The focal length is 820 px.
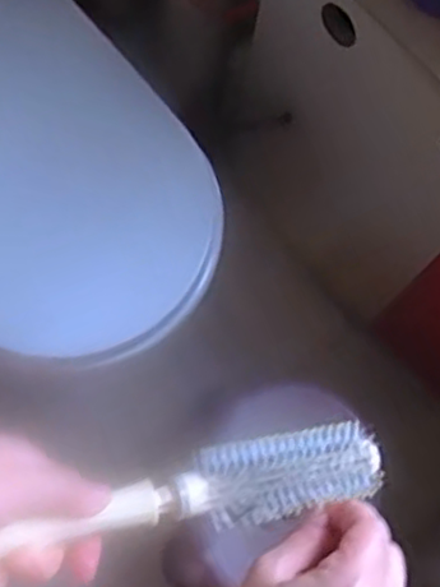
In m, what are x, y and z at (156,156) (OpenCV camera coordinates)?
(-0.073, -0.156, 0.922)

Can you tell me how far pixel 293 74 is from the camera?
0.979 m

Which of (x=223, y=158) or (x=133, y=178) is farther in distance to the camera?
(x=223, y=158)

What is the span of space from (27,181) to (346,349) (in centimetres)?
58.6

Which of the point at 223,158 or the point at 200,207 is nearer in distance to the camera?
the point at 200,207

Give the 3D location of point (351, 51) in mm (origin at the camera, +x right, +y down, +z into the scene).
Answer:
(144, -266, 898)

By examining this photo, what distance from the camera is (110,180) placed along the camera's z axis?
927 millimetres

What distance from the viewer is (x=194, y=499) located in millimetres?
390

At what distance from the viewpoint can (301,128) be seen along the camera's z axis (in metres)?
1.046

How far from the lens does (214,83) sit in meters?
1.128

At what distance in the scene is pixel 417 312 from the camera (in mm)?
1127

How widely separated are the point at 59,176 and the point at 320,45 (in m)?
0.332

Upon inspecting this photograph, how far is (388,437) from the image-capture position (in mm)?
1267

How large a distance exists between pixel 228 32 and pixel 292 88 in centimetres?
16.3

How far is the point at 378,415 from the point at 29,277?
61.3cm

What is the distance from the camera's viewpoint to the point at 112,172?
927mm

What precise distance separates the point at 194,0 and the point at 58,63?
25.3 centimetres

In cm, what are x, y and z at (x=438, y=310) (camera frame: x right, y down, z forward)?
(28.0, 2.1, 107.7)

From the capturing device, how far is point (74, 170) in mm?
935

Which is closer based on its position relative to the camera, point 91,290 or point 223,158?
point 91,290

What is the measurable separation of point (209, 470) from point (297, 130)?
72.9 centimetres
